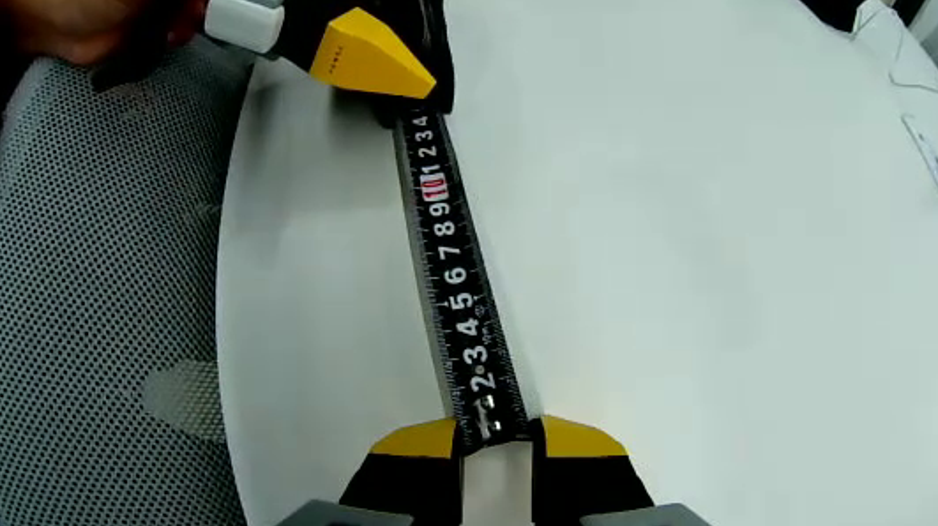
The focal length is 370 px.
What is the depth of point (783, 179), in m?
0.167
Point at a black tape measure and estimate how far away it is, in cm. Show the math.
Location: (465, 330)
Edges: (421, 288), (484, 270)
Span in the image = √((484 − 421)² + (288 − 270)²) = 66 px
Actual span ≈ 2.3 cm
Depth = focal length × actual span ÷ span in the image = 370 × 2.3 ÷ 66 = 12.9 cm
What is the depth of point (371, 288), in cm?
14.9
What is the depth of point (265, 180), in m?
0.174
